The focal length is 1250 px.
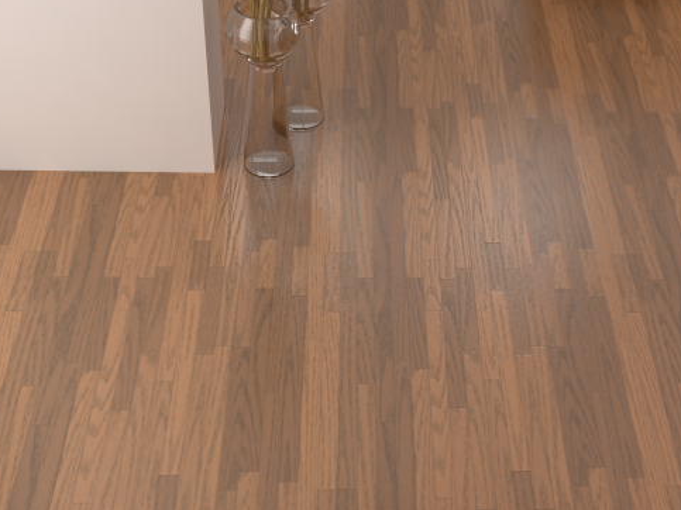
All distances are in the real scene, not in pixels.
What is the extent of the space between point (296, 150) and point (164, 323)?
80 cm

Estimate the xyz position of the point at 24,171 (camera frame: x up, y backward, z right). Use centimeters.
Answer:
(25, -372, -91)

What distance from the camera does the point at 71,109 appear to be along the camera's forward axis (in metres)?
3.58

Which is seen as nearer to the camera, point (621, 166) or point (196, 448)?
point (196, 448)

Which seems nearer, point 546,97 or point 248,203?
point 248,203

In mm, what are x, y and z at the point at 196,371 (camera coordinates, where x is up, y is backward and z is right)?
(-283, -3140, -348)

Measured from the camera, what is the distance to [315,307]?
3304mm

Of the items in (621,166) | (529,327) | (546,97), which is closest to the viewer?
(529,327)

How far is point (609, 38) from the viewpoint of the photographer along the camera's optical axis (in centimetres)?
430

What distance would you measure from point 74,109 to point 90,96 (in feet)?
0.22

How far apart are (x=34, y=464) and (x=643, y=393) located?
4.75 feet

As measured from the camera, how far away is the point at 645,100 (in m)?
4.02

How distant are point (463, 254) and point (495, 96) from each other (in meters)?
0.79

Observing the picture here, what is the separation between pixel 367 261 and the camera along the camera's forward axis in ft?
11.3

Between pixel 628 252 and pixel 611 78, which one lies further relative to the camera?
pixel 611 78

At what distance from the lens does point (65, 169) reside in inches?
147

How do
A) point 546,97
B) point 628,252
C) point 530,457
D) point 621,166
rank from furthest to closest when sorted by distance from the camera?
1. point 546,97
2. point 621,166
3. point 628,252
4. point 530,457

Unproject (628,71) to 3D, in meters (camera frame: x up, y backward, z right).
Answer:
(0.62, -4.15, 0.98)

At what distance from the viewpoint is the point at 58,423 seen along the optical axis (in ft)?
9.91

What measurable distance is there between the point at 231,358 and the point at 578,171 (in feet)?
4.10

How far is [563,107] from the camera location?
3989mm

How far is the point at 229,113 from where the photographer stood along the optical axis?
3.95 metres

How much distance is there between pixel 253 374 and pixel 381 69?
140 cm
